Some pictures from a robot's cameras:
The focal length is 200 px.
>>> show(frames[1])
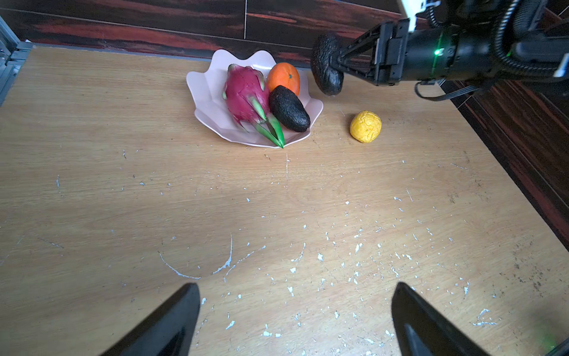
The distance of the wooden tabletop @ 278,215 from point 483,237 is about 46.0 cm.
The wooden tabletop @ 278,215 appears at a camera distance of 34.0 cm.
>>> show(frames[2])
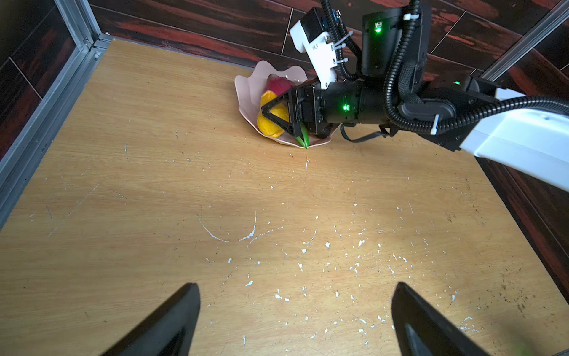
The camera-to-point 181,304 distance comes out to 8.1 cm.
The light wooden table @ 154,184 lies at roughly 33.7 cm from the camera.
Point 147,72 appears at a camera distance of 45.3 cm.
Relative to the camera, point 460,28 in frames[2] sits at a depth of 55.9 cm.
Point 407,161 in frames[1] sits 49.1 cm from the camera.
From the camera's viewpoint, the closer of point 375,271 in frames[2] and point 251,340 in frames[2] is point 251,340 in frames[2].
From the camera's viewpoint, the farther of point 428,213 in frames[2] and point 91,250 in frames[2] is point 428,213 in frames[2].
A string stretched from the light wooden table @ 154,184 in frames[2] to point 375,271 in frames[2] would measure 42.7 cm.
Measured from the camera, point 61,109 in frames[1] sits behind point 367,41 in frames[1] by 8.6 cm.
